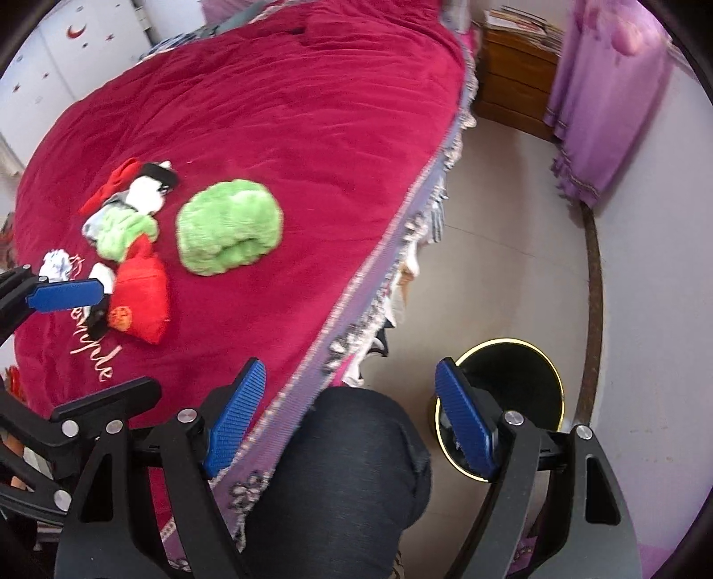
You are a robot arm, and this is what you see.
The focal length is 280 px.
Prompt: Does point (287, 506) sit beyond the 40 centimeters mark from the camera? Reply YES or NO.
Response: NO

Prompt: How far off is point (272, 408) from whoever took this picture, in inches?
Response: 7.1 inches

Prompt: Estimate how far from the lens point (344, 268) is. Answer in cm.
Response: 22.4 centimeters

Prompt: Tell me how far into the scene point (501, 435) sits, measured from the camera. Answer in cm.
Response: 6.5 centimeters

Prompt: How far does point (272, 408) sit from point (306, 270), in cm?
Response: 10.8 centimeters

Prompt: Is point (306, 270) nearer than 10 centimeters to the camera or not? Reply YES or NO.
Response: NO

